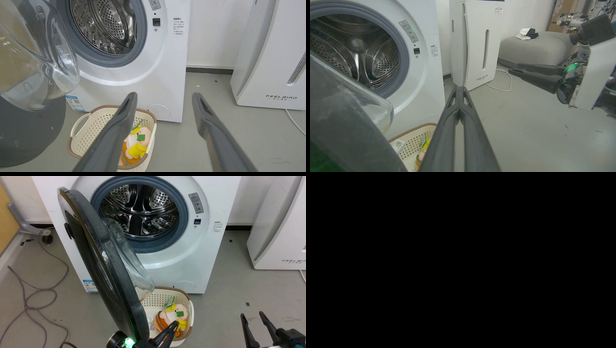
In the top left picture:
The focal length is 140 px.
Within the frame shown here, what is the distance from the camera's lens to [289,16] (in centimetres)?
42.5

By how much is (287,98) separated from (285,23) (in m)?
0.388

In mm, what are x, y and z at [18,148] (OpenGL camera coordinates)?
(-223, -104, -228)

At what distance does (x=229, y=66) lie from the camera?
0.946 meters

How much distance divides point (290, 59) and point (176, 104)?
497 mm

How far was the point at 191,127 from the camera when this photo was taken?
2.184 ft

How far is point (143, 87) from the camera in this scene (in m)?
0.568

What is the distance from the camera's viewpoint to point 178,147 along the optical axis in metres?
0.595

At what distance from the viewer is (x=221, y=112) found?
72.2cm

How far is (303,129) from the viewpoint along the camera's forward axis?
1.905 feet

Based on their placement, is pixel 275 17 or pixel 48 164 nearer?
pixel 275 17

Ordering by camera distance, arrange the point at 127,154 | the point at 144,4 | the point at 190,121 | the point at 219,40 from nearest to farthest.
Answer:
1. the point at 144,4
2. the point at 127,154
3. the point at 190,121
4. the point at 219,40

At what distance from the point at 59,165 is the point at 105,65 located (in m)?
0.458

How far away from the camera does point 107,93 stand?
0.641 meters

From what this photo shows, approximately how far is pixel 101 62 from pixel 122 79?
106 millimetres

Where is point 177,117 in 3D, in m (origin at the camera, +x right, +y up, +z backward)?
(0.115, -0.150, -0.641)

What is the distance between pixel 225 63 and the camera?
3.070 feet

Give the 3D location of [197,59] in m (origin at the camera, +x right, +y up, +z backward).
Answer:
(0.313, 0.189, -0.969)

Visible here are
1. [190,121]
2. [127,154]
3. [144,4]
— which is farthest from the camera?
[190,121]

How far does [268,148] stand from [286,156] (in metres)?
0.067

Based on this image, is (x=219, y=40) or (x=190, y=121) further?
(x=219, y=40)

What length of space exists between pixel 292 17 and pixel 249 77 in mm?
274

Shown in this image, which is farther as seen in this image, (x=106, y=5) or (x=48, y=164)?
(x=106, y=5)
